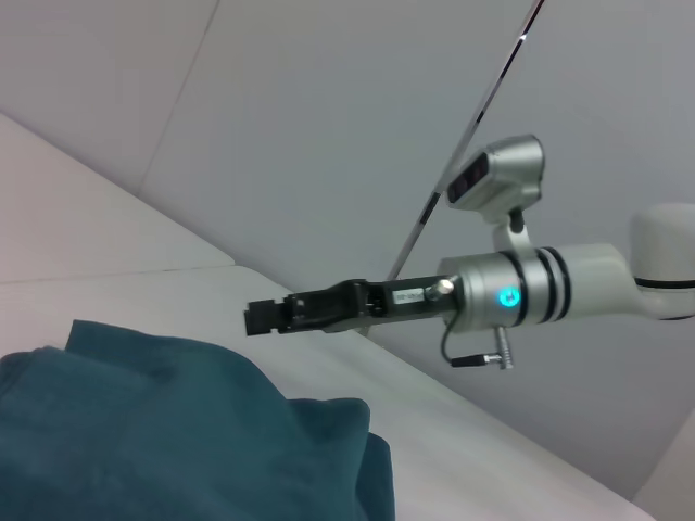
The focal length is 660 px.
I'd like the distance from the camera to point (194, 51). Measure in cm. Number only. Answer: 90.9
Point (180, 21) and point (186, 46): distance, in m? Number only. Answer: 0.035
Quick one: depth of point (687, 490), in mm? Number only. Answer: 767
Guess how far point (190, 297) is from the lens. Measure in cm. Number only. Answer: 67.8
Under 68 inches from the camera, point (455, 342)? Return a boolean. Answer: True
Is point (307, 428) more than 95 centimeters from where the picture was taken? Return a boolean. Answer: False
